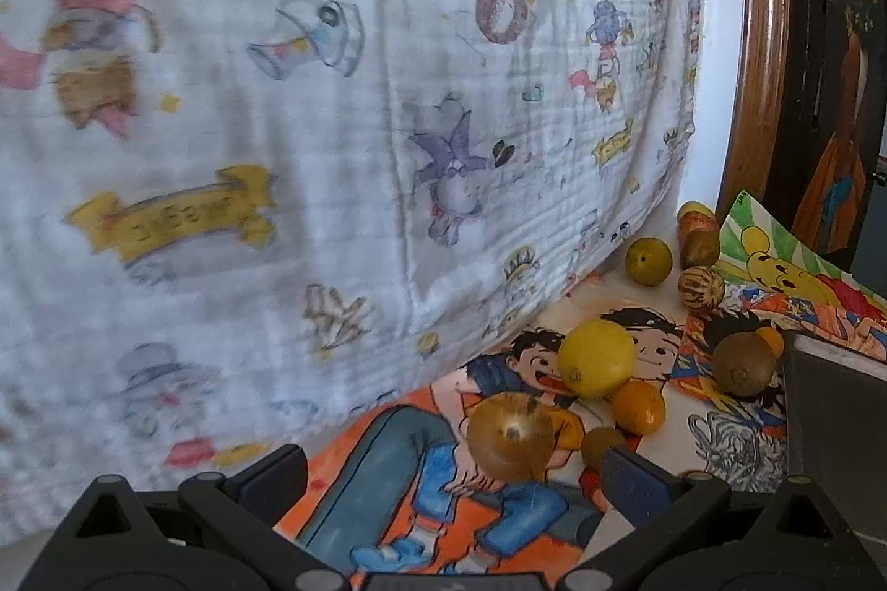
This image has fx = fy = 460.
- Is the large brownish-yellow round fruit seen at (510, 431) too wide for fingers limited to a 10 cm opening? (yes/no)
- no
- Compared to the cartoon poster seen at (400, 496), does the brown round fruit seen at (744, 361) lie to the left or the right in this wrist-camera image?
- right
- From the viewpoint of the camera, is the large brownish-yellow round fruit seen at (510, 431) to the right or left of the brown round fruit seen at (744, 361)?
- left
- Please state whether the brown round fruit seen at (744, 361) is down or up from the cartoon poster in the image frame.
- up
